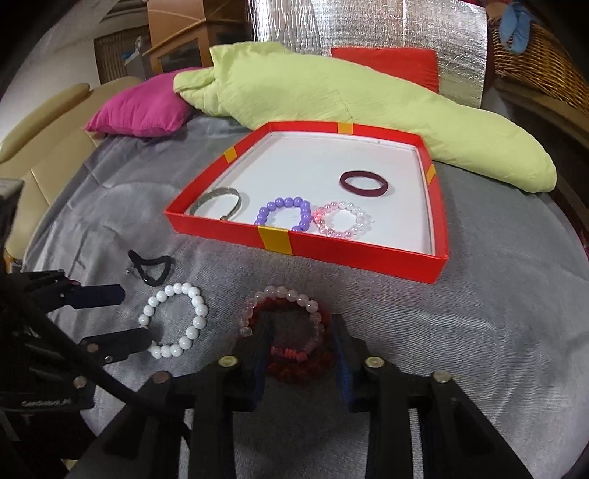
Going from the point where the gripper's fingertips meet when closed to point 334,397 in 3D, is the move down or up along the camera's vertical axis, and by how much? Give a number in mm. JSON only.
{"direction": "down", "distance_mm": 44}

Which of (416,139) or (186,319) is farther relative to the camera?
(416,139)

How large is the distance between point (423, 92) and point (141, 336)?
499 millimetres

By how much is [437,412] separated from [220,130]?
59.9cm

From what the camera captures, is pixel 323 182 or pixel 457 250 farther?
pixel 323 182

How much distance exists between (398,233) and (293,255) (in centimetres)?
9.4

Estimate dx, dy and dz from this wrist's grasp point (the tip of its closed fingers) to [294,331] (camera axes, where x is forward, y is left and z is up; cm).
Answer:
(1.3, 0.4, -1.0)

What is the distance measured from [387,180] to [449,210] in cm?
8.2

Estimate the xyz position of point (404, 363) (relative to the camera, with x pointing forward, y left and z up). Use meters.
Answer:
(0.120, -0.066, -0.065)

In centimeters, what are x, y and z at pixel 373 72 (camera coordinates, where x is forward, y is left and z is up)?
(29.2, -13.7, 34.5)

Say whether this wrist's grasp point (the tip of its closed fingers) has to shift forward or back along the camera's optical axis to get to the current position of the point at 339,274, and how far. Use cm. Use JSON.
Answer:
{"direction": "forward", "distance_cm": 3.9}

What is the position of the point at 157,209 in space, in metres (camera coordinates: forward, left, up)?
(0.263, 0.194, 0.069)

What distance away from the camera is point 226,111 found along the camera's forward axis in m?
0.406

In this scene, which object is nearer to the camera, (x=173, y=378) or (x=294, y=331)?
(x=173, y=378)

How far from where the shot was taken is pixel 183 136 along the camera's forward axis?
0.498m

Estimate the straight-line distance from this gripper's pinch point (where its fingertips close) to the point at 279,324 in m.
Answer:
0.023

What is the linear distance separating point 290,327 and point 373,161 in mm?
242

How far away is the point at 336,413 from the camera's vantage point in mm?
107

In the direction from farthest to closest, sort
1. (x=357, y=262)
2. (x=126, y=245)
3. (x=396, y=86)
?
(x=396, y=86), (x=126, y=245), (x=357, y=262)

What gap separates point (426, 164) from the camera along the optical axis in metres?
0.235

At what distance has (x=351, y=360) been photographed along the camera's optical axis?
81 millimetres

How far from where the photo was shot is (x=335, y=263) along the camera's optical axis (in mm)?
174

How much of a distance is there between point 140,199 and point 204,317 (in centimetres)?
26.7

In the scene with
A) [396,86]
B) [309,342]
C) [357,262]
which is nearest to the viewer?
[309,342]

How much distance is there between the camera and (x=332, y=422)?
104mm

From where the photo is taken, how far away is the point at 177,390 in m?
0.063

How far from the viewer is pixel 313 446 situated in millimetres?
96
